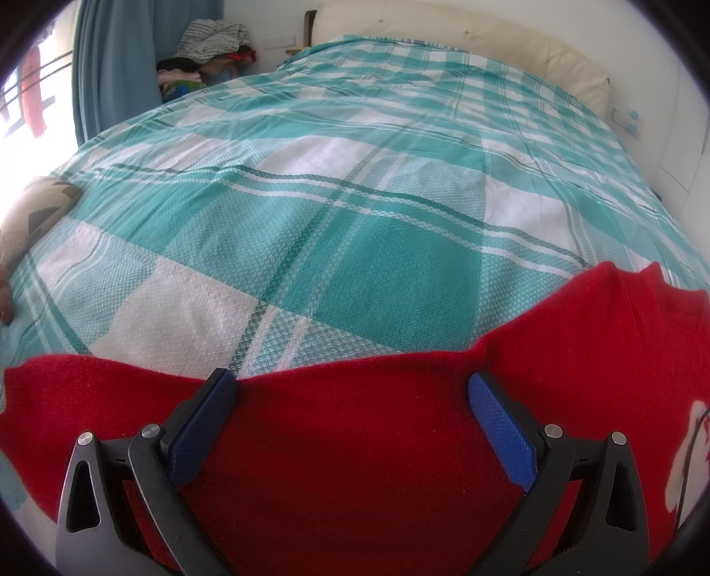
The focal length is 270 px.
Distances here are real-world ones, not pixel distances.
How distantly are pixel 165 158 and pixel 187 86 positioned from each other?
1575mm

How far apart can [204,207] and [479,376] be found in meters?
0.179

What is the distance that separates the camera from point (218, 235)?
0.139 meters

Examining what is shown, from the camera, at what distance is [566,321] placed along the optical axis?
9.9cm

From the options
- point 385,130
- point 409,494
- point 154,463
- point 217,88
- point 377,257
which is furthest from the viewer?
point 217,88

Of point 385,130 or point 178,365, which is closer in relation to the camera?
point 178,365

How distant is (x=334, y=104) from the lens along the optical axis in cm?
36.9

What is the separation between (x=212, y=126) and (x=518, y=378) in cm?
42.7

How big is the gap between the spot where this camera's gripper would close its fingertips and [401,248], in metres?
0.062

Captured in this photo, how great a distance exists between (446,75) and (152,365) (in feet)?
3.906

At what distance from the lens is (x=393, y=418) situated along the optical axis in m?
0.081

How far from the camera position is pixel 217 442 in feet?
0.243

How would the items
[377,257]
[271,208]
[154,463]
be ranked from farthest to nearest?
[271,208]
[377,257]
[154,463]

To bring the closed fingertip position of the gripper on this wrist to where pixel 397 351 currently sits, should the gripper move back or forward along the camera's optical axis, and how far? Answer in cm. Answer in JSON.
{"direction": "back", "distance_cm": 3.2}

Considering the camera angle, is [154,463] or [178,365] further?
[178,365]

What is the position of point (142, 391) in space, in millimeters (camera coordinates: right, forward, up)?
(-81, 79, -38)

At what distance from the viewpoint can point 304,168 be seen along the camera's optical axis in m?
0.184

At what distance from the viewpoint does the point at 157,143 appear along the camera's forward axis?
0.279m

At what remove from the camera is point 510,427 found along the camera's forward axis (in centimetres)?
6.2

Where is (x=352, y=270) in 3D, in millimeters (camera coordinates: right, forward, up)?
(1, 123, 11)

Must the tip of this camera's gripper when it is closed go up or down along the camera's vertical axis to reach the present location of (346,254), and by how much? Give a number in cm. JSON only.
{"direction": "up", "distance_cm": 5.3}

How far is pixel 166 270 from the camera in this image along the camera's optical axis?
0.123 metres

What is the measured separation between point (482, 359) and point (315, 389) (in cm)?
6.1

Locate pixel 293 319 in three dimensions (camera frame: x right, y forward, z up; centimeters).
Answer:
(-2.3, 10.8, -1.0)

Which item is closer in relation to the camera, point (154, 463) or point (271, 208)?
point (154, 463)

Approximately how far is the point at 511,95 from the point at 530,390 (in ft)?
3.744

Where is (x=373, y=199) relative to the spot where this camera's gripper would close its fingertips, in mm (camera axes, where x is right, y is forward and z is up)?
(14, 27, 91)
